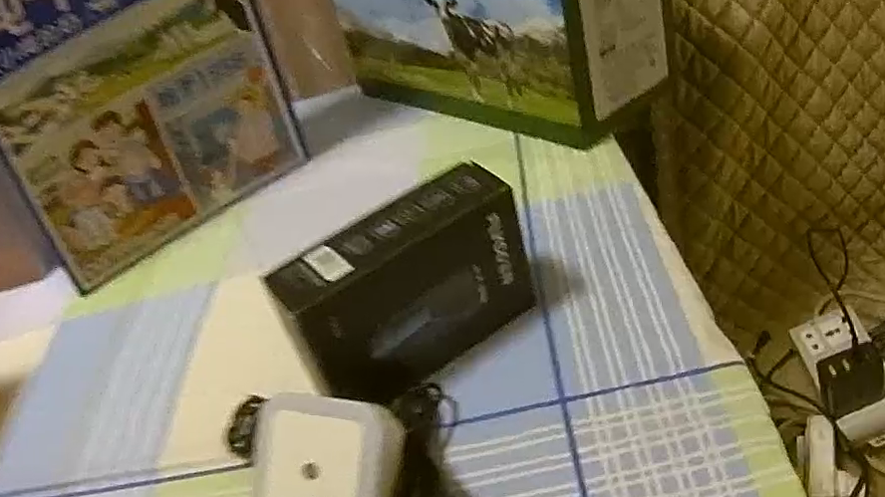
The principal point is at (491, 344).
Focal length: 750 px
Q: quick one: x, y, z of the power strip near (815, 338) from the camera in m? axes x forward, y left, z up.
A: (0.678, -0.330, 0.002)
